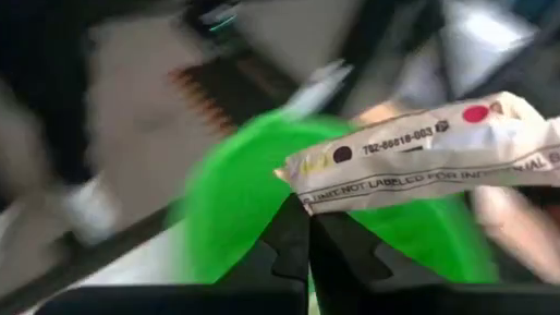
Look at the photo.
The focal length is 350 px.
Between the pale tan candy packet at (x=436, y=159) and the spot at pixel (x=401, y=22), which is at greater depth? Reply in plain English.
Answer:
I think the spot at pixel (x=401, y=22).
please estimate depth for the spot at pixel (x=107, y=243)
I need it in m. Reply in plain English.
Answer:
0.277 m from the camera.
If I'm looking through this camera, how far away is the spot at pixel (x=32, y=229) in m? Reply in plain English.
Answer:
Close to 1.039 m.
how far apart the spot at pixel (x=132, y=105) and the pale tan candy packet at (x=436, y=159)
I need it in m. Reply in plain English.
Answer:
roughly 1.598 m
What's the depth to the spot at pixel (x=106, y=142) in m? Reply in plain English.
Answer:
About 1.350 m.
